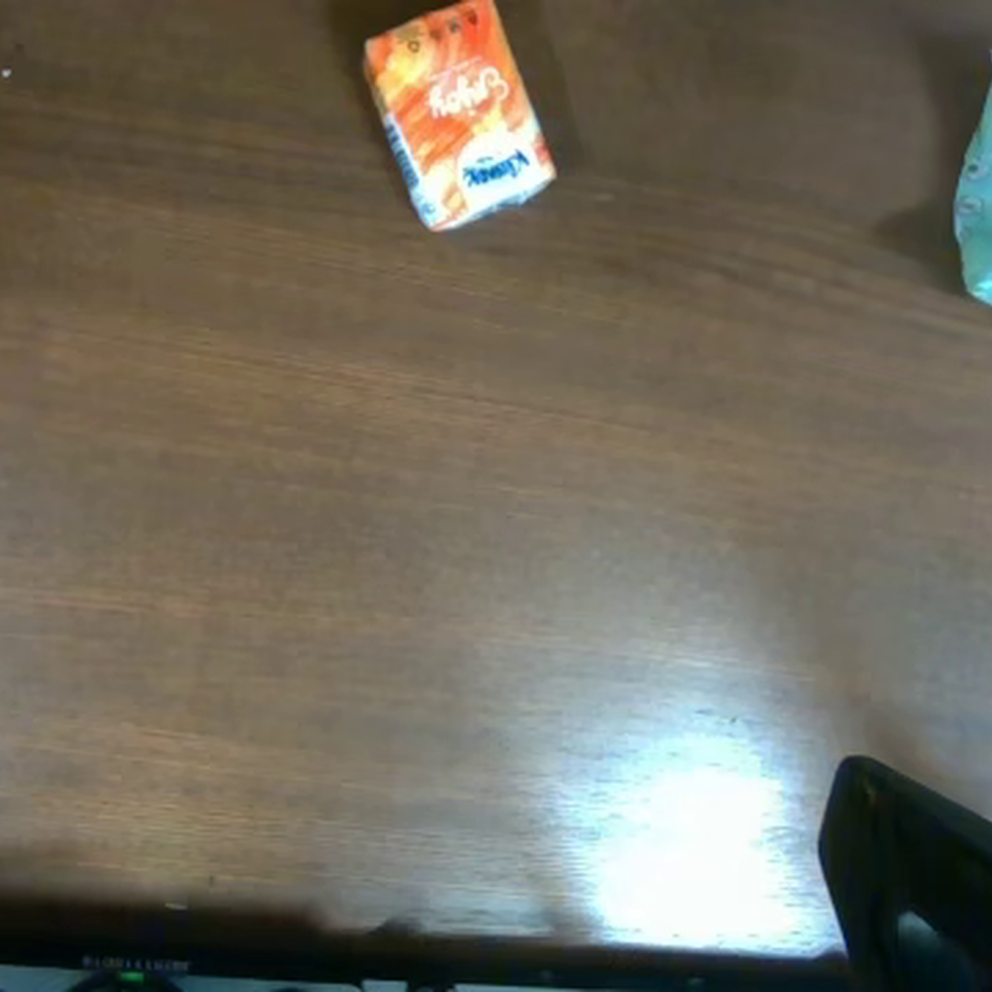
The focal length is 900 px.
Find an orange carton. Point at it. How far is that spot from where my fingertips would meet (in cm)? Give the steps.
Where the fingertips would meet: pixel (379, 813), depth ≈ 9.5 cm
Orange carton: pixel (445, 78), depth ≈ 34.0 cm
Ahead = object depth - fingertip depth = 34.0 - 9.5 = 24.5 cm
Right of the fingertips ≈ 2.3 cm
Down from the fingertips ≈ -19.3 cm
Straight-line distance = √(ahead² + right² + down²) = √(24.5² + 2.3² + (-19.3)²) = 31.3 cm
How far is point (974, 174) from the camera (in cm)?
39.1
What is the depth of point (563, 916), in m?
0.42
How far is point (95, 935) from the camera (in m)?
0.37
